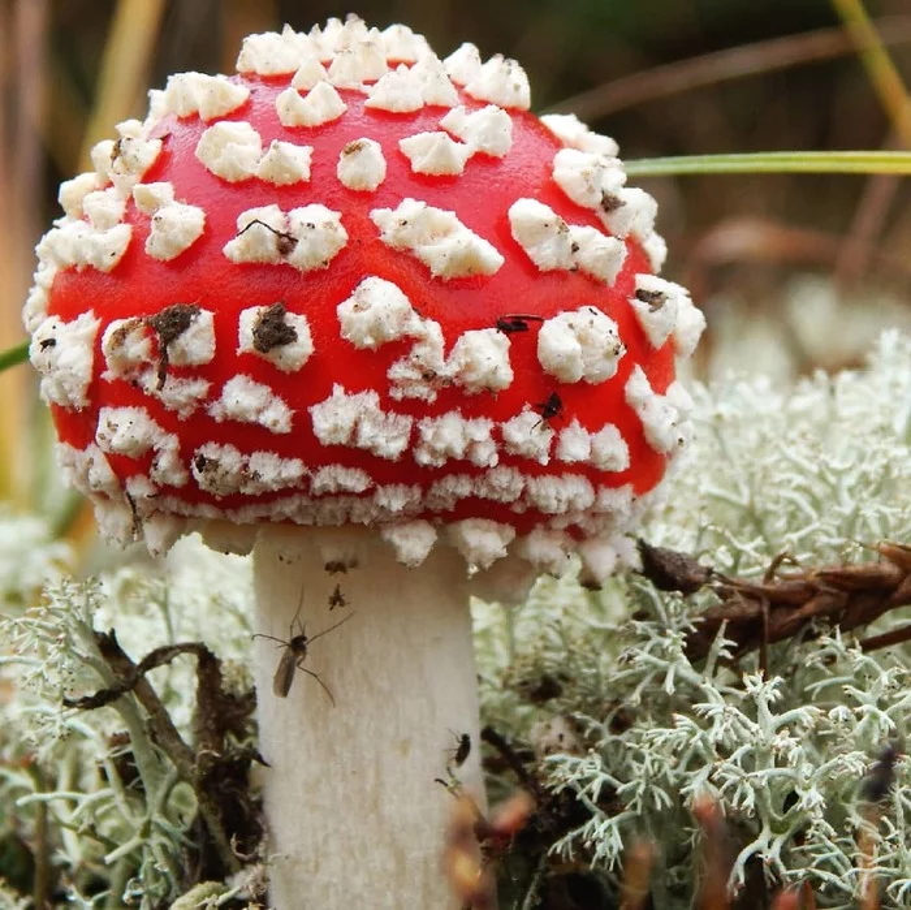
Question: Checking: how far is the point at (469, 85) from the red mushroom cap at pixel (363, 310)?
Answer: 1.2 inches.

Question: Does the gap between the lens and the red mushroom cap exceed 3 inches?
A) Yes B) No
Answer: A) Yes

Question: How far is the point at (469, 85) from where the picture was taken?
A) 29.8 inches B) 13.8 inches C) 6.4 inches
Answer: C) 6.4 inches

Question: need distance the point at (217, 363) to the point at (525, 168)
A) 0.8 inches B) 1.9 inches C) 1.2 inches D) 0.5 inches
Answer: C) 1.2 inches

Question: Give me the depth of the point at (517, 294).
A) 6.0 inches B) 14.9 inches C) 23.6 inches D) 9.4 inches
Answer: A) 6.0 inches

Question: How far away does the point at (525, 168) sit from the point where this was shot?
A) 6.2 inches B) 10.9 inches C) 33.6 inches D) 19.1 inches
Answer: A) 6.2 inches

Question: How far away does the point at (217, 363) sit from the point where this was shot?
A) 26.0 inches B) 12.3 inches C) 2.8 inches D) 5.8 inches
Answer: D) 5.8 inches

